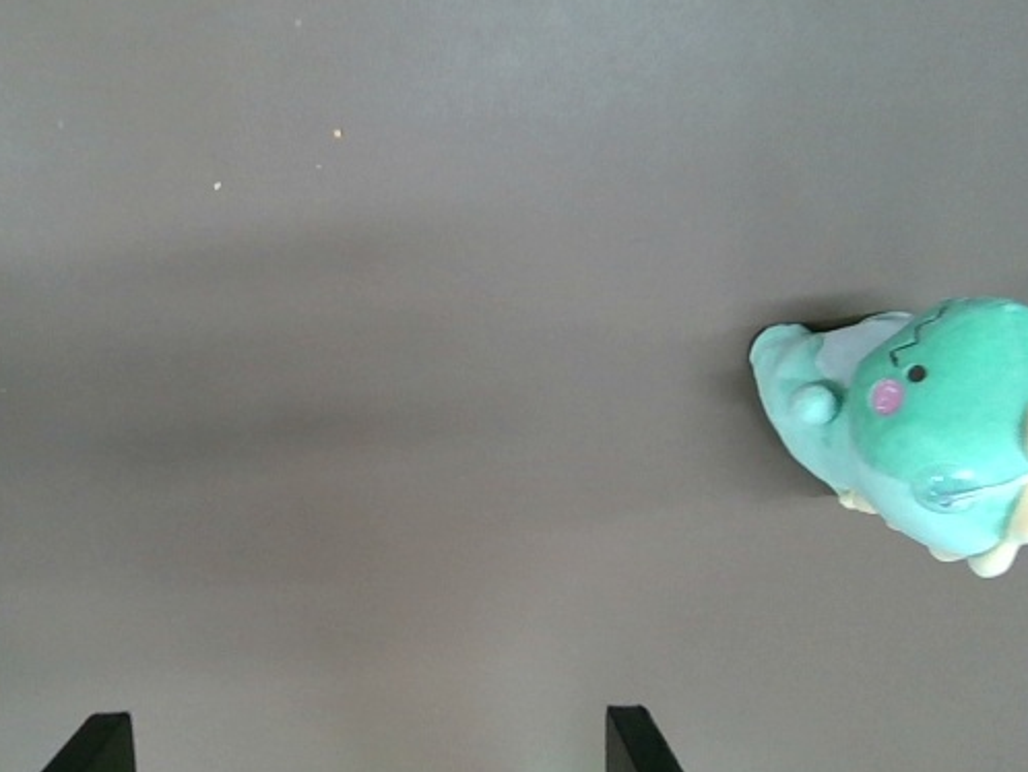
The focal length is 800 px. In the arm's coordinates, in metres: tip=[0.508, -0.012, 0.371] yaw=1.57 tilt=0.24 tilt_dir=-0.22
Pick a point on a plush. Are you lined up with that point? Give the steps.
Plush: pixel (936, 417)
Spot straight below the gripper: (430, 327)
Error right in the image: about 0.233 m
Error up in the image: about -0.006 m
Image right, in the arm's axes = (cos(yaw), sin(yaw)) = (cos(1.57), sin(1.57)) = (0.001, 1.000)
Image up, in the arm's axes = (-sin(yaw), cos(yaw)) = (-1.000, 0.001)
Move = error right * image right + error up * image up = 0.233 * (0.001, 1.000) + (-0.006) * (-1.000, 0.001) = (0.006, 0.233) m
New position = tip + move = (0.508, -0.012) + (0.006, 0.233) = (0.514, 0.221) m
Length of the move = sqrt(0.006^2 + 0.233^2) = 0.233 m
Lined up (within 0.02 m)? 0.233 >= 0.02, so no
